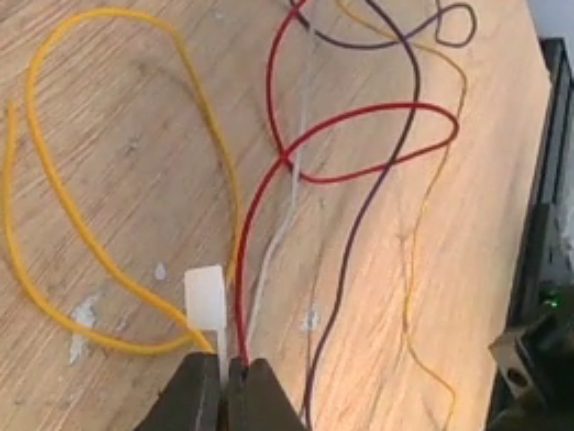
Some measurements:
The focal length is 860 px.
Operator: depth from camera for pixel (x=449, y=148)
A) 20 centimetres
B) 47 centimetres
C) 13 centimetres
D) 30 centimetres
Robot: B)
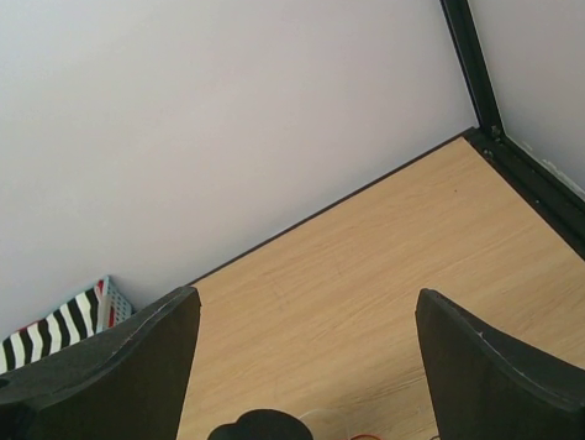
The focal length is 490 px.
Operator: depth from camera for pixel (x=74, y=219)
A) 82 centimetres
B) 55 centimetres
C) 124 centimetres
D) 187 centimetres
Robot: A)
